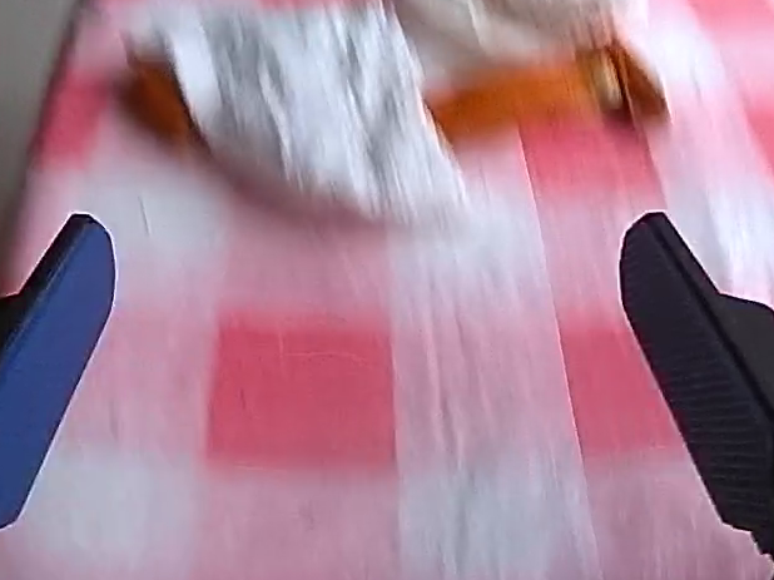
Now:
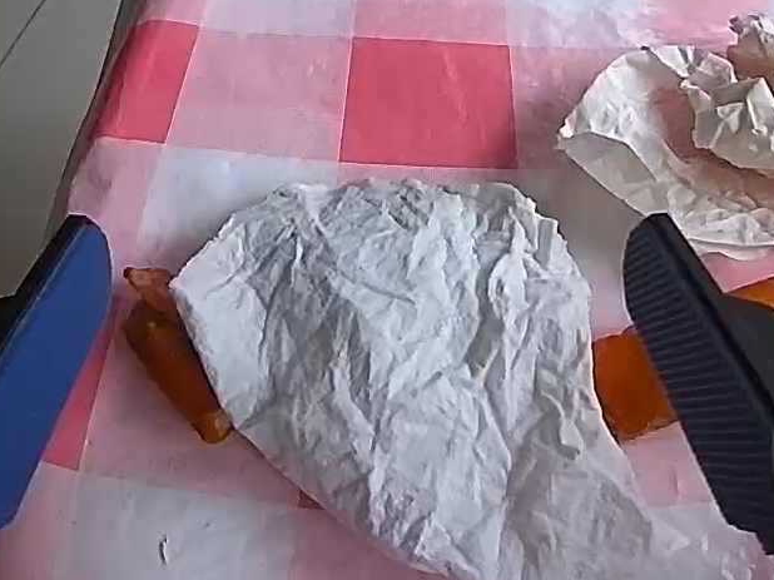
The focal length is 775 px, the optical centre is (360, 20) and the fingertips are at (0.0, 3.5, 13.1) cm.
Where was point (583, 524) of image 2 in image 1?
[413, 173]
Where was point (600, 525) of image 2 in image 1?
[427, 177]
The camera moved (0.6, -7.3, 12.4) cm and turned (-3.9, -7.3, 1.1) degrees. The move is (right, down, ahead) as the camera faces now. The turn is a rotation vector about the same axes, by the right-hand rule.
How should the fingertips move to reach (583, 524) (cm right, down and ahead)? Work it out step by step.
In image 1: (413, 173)
Lens distortion: too large to triangulate
Estimated depth ~ 13.4 cm
Right of the camera ~ 4.7 cm
Down from the camera ~ 10.7 cm
From the fingertips = (right, down, depth) - fingertips = (4.7, 10.7, 13.4) - (0.0, 3.5, 13.1) = (4.7, 7.2, 0.3) cm
Between the fingers? no
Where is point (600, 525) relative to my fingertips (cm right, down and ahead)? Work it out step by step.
In image 1: (427, 177)
Lens distortion: too large to triangulate
Estimated depth ~ 13.3 cm
Right of the camera ~ 5.1 cm
Down from the camera ~ 10.7 cm
From the fingertips = (right, down, depth) - fingertips = (5.1, 10.7, 13.3) - (0.0, 3.5, 13.1) = (5.1, 7.2, 0.2) cm
Between the fingers? no
